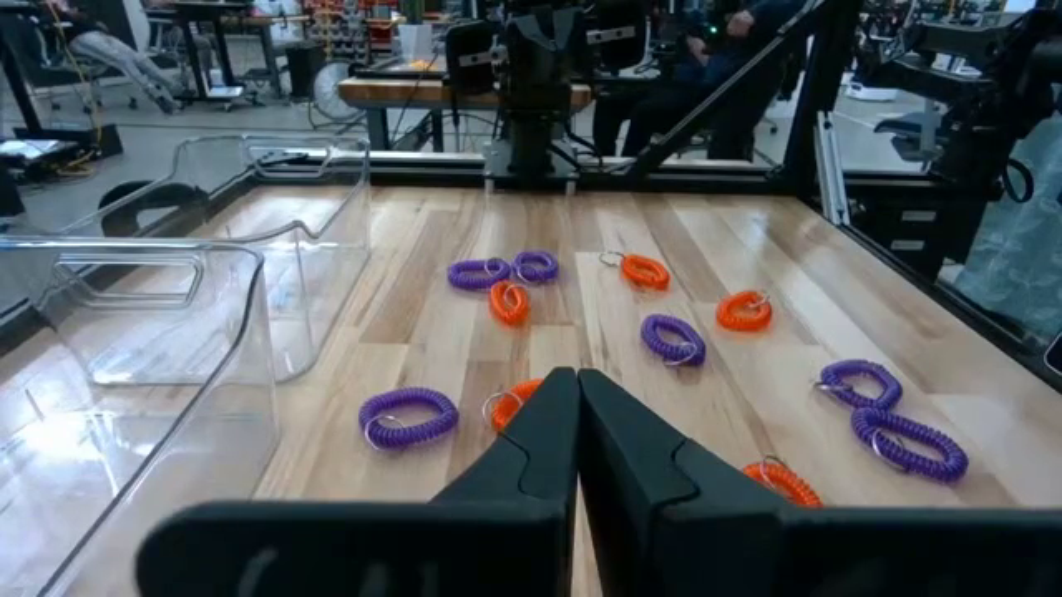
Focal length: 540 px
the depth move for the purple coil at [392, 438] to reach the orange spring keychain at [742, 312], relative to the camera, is farther
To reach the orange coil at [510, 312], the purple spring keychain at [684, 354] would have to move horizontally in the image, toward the left.
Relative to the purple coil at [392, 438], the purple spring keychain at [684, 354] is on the right in the image.
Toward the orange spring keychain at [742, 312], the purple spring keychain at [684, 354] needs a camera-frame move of 6.3 centimetres to the right, 2.8 centimetres up and 5.9 centimetres forward.
